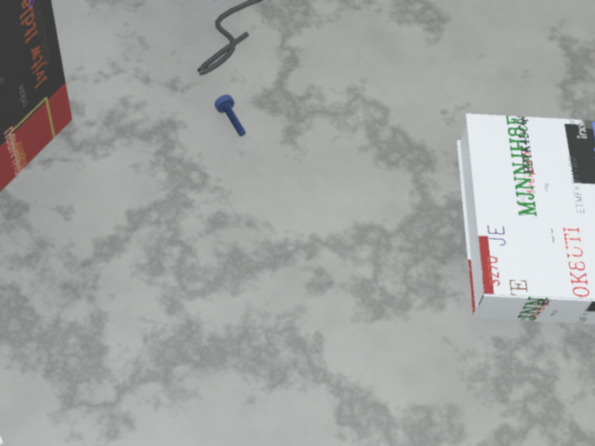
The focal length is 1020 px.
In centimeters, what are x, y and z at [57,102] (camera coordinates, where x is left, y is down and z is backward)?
(16.8, -8.4, -70.9)

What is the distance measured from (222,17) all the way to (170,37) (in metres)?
0.045

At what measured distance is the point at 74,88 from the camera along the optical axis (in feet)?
2.485

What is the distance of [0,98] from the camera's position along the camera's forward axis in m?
0.645

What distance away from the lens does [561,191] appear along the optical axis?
2.296 ft

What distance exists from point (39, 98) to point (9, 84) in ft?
0.135

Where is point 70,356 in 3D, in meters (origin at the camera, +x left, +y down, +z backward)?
(0.143, 0.084, -0.642)

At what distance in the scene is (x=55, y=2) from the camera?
80.3cm

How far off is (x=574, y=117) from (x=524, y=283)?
180 millimetres

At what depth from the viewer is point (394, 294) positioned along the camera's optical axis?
684mm

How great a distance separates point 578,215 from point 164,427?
30.8 centimetres

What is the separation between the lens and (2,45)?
618mm

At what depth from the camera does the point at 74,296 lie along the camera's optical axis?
0.665 m

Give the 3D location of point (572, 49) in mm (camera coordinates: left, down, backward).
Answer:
(-218, -138, -816)

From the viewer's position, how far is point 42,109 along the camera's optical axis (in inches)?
27.41

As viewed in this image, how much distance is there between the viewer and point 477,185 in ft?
2.288

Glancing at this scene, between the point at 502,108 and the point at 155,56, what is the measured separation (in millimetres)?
267
